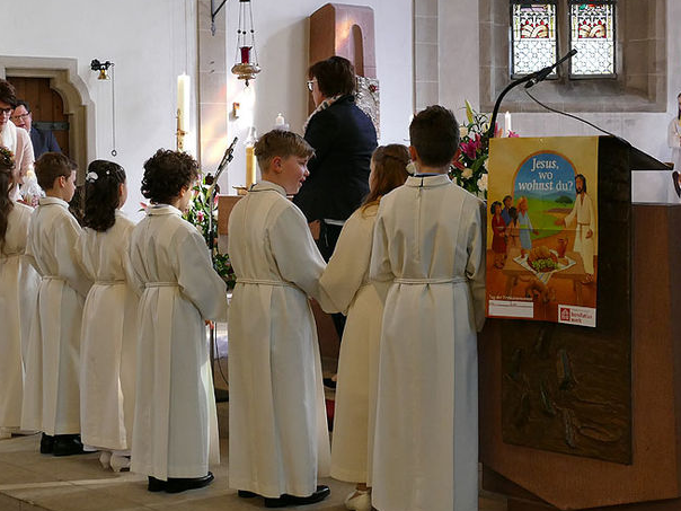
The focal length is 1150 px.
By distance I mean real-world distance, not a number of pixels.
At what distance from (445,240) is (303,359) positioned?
3.05 ft

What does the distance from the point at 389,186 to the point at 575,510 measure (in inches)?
54.3

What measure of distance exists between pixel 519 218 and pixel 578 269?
11.2 inches

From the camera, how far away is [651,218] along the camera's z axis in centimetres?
374

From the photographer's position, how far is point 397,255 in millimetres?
4100

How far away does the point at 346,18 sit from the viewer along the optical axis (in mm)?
12627

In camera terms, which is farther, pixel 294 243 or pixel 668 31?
pixel 668 31

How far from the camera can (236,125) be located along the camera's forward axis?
12.2m

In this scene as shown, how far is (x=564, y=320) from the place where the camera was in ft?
12.7

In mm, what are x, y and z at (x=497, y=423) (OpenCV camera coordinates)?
(569, 607, 4198)

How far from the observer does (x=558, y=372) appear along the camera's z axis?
3963 mm

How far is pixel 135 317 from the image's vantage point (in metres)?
5.35

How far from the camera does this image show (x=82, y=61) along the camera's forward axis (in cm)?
1104

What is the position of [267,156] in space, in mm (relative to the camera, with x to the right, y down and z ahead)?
(-290, -395, 4572)

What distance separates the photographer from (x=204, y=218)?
20.5ft

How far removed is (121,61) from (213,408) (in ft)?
22.6

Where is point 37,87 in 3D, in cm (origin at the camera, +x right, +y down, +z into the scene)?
(-292, -162, 1100)

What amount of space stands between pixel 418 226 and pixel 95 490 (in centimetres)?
199

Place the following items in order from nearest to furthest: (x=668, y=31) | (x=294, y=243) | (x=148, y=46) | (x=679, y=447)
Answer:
(x=679, y=447), (x=294, y=243), (x=148, y=46), (x=668, y=31)

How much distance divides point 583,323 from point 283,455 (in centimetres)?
143

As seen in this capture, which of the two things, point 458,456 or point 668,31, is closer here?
point 458,456

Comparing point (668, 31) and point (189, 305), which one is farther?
point (668, 31)

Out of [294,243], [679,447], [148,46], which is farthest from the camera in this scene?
[148,46]
